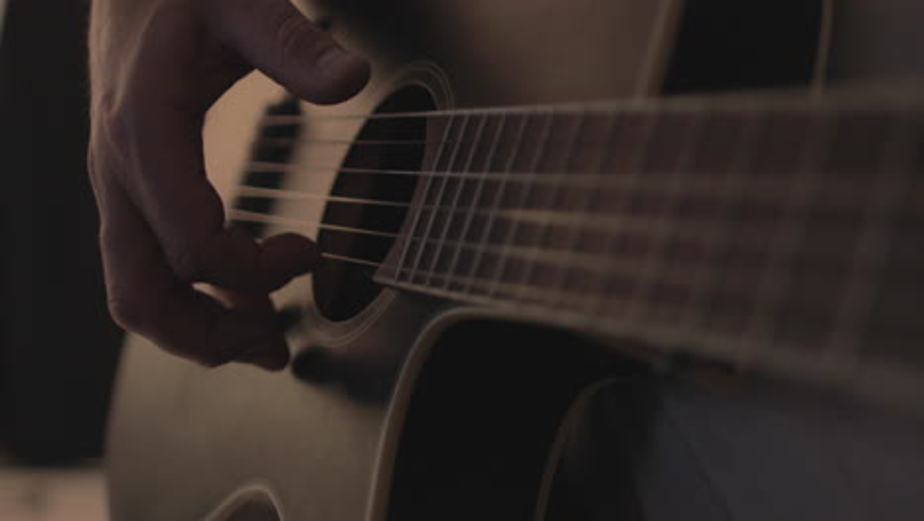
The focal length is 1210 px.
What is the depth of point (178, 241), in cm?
42.3
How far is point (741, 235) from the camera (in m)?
0.291
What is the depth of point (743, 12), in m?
0.354
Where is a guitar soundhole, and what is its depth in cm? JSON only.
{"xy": [370, 204], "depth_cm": 45.0}
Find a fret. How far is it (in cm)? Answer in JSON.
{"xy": [717, 212], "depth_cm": 29.6}
